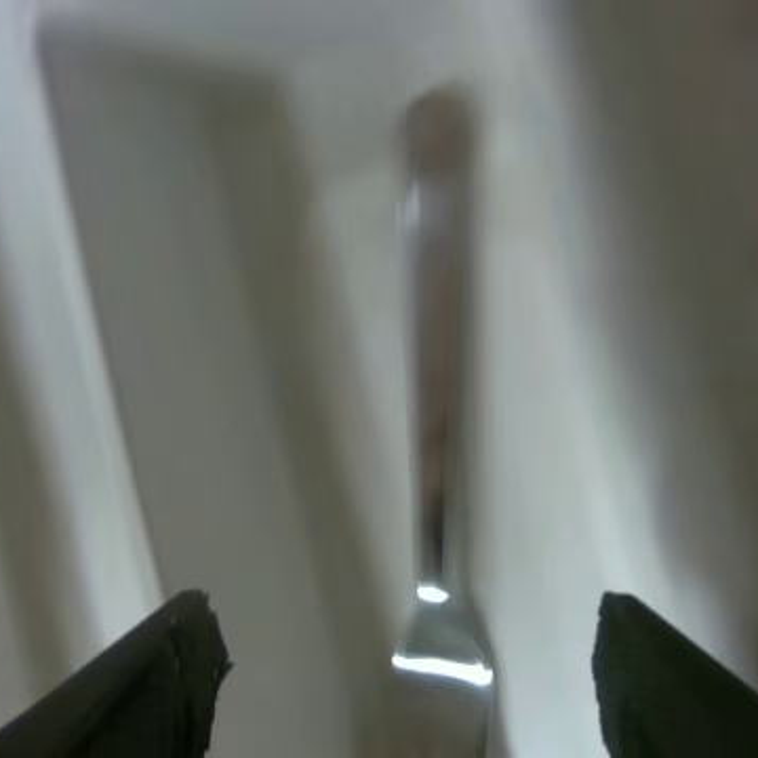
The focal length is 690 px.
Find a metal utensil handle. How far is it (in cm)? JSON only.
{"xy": [436, 125], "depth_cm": 16.7}
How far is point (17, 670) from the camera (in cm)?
20.3
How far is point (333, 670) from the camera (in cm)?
17.2
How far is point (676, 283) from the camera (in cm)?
14.9
